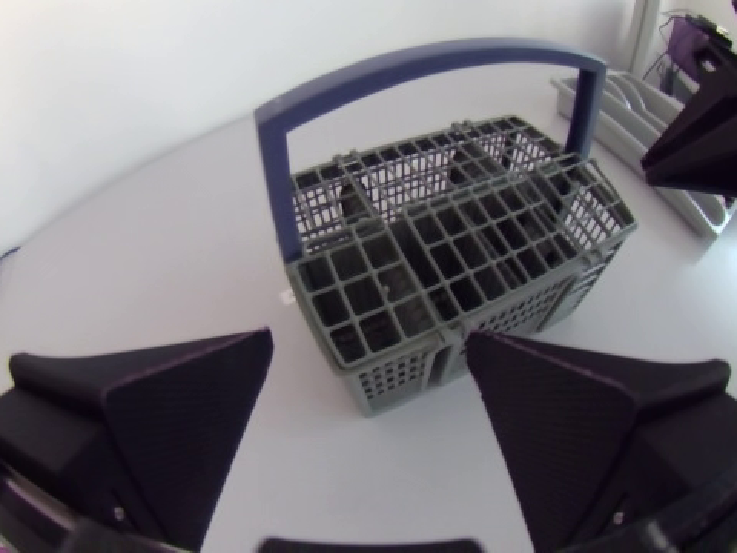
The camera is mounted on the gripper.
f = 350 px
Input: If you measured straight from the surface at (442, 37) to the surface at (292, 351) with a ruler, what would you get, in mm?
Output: roughly 674 millimetres
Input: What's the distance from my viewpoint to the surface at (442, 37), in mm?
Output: roughly 591 millimetres
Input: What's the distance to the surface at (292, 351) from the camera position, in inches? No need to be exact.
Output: roughly 11 inches
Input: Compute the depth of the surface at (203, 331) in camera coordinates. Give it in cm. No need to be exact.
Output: roughly 30 centimetres
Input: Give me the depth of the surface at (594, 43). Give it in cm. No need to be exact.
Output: roughly 78 centimetres
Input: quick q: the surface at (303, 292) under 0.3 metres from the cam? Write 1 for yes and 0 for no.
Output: 1
